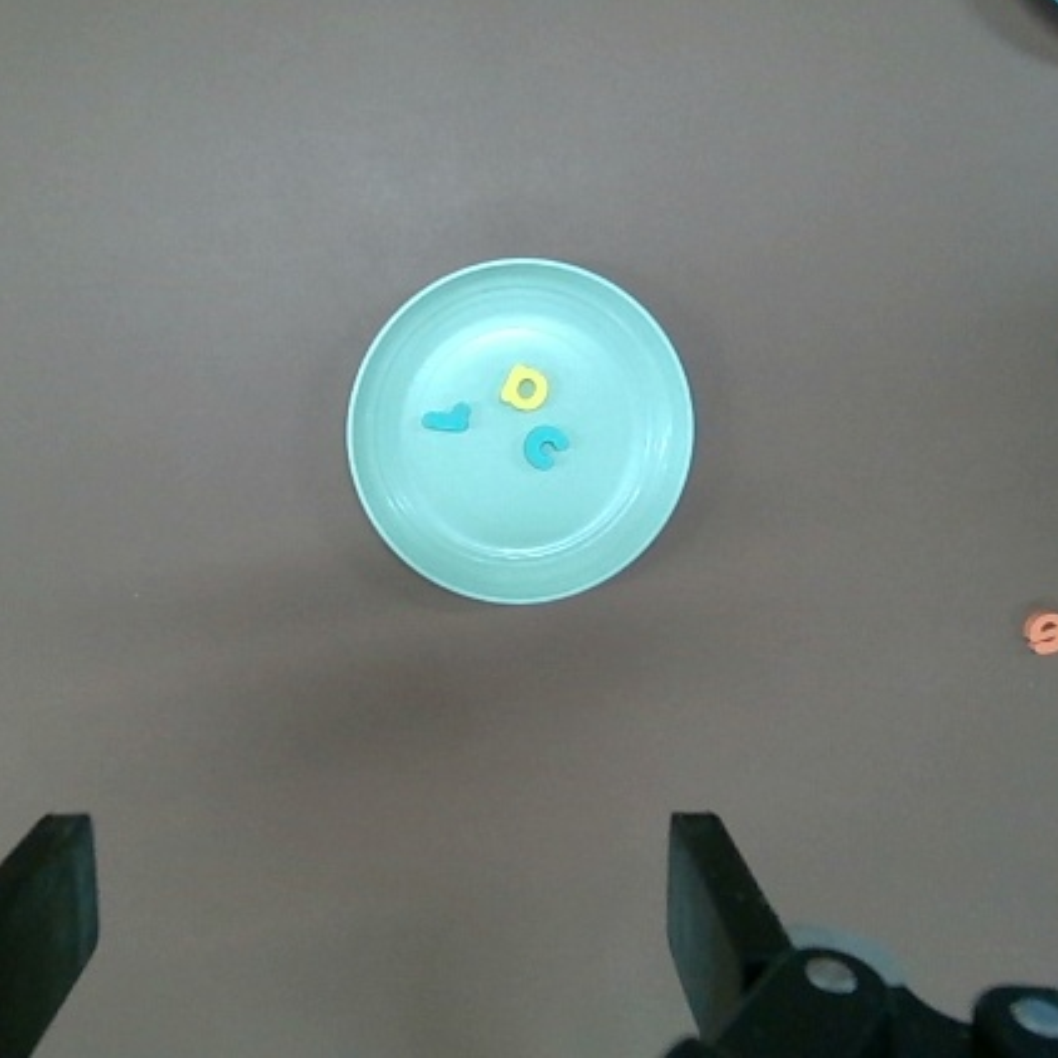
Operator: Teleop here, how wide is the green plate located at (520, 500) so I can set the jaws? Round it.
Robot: About 0.20 meters
